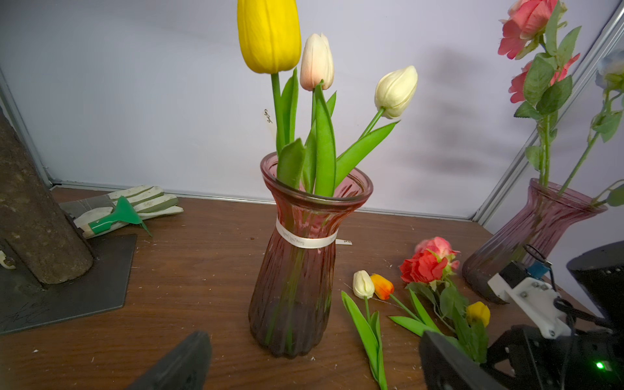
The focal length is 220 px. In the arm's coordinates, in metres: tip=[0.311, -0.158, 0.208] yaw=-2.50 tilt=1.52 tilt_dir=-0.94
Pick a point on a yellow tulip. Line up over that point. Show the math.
Yellow tulip: pixel (269, 34)
Spot straight below the gripper: below the picture
Offset right in the picture ≈ -0.049 m
Offset up in the picture ≈ 0.090 m
Picture right, in the arm's axes = (cos(yaw), sin(yaw)) = (cos(-2.50), sin(-2.50)) = (-0.801, -0.598)
Picture up, in the arm's axes = (-sin(yaw), cos(yaw)) = (0.598, -0.801)
Move = offset right × picture right + offset up × picture up = -0.049 × (-0.801, -0.598) + 0.090 × (0.598, -0.801) = (0.093, -0.043) m
New position = tip + move = (0.311, -0.158) + (0.093, -0.043) = (0.404, -0.201) m
Length of the move = √(0.093² + (-0.043)²) = 0.102 m
Already lined up (within 0.02 m)? 0.102 ≥ 0.02, so no
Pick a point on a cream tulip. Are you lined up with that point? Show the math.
Cream tulip: pixel (395, 90)
Spot straight below the gripper: below the picture
Offset right in the picture ≈ 0.054 m
Offset up in the picture ≈ 0.168 m
Picture right, in the arm's axes = (cos(yaw), sin(yaw)) = (cos(-2.50), sin(-2.50)) = (-0.801, -0.598)
Picture up, in the arm's axes = (-sin(yaw), cos(yaw)) = (0.598, -0.801)
Move = offset right × picture right + offset up × picture up = 0.054 × (-0.801, -0.598) + 0.168 × (0.598, -0.801) = (0.057, -0.167) m
New position = tip + move = (0.311, -0.158) + (0.057, -0.167) = (0.368, -0.325) m
Length of the move = √(0.057² + (-0.167)²) = 0.176 m
Lined up (within 0.02 m)? 0.176 ≥ 0.02, so no
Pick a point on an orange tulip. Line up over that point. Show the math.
Orange tulip: pixel (384, 287)
Spot straight below the gripper: below the picture
Offset right in the picture ≈ 0.165 m
Offset up in the picture ≈ 0.205 m
Picture right, in the arm's axes = (cos(yaw), sin(yaw)) = (cos(-2.50), sin(-2.50)) = (-0.801, -0.598)
Picture up, in the arm's axes = (-sin(yaw), cos(yaw)) = (0.598, -0.801)
Move = offset right × picture right + offset up × picture up = 0.165 × (-0.801, -0.598) + 0.205 × (0.598, -0.801) = (-0.010, -0.263) m
New position = tip + move = (0.311, -0.158) + (-0.010, -0.263) = (0.301, -0.421) m
Length of the move = √((-0.010)² + (-0.263)²) = 0.263 m
Already lined up (within 0.02 m)? 0.263 ≥ 0.02, so no
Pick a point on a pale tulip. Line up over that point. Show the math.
Pale tulip: pixel (362, 282)
Spot straight below the gripper: below the picture
Offset right in the picture ≈ 0.126 m
Offset up in the picture ≈ 0.208 m
Picture right, in the arm's axes = (cos(yaw), sin(yaw)) = (cos(-2.50), sin(-2.50)) = (-0.801, -0.598)
Picture up, in the arm's axes = (-sin(yaw), cos(yaw)) = (0.598, -0.801)
Move = offset right × picture right + offset up × picture up = 0.126 × (-0.801, -0.598) + 0.208 × (0.598, -0.801) = (0.023, -0.242) m
New position = tip + move = (0.311, -0.158) + (0.023, -0.242) = (0.334, -0.400) m
Length of the move = √(0.023² + (-0.242)²) = 0.243 m
Already lined up (within 0.02 m)? 0.243 ≥ 0.02, so no
